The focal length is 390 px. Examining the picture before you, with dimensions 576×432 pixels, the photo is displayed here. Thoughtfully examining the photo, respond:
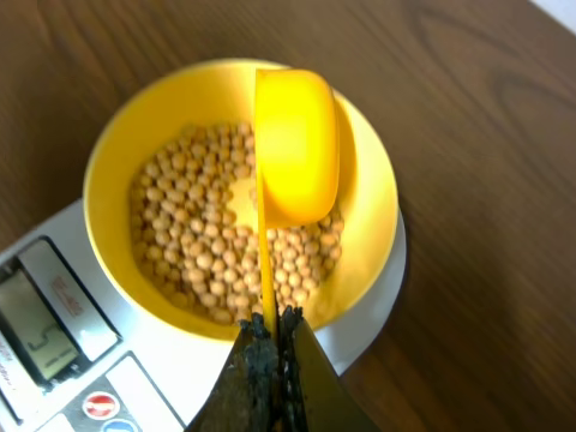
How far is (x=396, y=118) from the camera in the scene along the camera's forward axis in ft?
0.912

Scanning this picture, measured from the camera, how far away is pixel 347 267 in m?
0.171

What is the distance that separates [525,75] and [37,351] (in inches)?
14.83

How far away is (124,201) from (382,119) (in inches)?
7.39

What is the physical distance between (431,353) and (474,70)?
21.8 centimetres

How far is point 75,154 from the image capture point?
0.226m

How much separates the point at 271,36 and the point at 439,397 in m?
0.259

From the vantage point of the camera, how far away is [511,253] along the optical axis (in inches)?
10.06

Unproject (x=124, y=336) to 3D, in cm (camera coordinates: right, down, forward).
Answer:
(-7.6, 5.6, 17.6)

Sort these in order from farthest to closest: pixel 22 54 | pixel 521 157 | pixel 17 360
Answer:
pixel 521 157 > pixel 22 54 > pixel 17 360

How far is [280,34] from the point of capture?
0.289 meters

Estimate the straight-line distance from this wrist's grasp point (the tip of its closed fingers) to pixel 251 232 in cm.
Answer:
9.0

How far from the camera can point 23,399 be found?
0.165 m

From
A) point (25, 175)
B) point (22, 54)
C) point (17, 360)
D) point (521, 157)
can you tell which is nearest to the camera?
point (17, 360)

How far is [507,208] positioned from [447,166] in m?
0.048

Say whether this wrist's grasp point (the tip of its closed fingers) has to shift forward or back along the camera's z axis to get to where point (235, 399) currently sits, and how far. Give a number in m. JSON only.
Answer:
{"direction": "back", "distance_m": 0.030}

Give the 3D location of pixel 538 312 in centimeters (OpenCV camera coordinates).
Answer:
(15.1, 5.8, 24.4)

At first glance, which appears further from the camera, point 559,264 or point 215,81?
point 559,264

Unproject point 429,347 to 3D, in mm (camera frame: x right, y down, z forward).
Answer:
(79, 74, 224)

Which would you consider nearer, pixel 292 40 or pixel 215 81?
pixel 215 81

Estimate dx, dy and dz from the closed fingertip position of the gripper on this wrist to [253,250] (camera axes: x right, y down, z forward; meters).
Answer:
(-0.009, -0.019, 0.081)

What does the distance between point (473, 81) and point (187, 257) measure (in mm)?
261

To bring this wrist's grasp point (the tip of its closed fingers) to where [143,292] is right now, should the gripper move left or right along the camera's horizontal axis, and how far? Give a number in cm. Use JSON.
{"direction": "left", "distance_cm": 4.8}

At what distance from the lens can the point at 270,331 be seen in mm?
87

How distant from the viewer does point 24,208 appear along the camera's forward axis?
8.26 inches

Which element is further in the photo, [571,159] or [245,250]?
[571,159]

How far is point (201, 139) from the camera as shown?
0.599 feet
